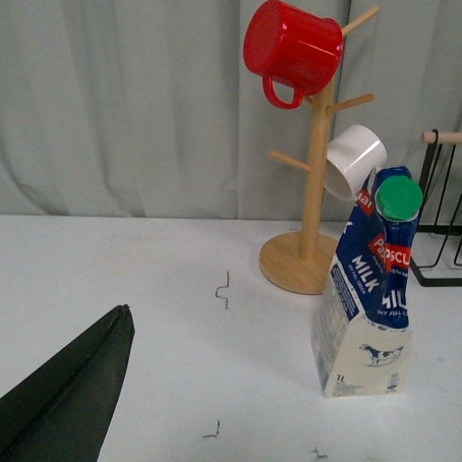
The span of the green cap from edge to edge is 3 centimeters.
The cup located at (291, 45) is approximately 9 centimeters in width.
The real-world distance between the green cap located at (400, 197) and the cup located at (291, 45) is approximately 17 centimeters.
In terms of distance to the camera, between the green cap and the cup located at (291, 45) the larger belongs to the cup.
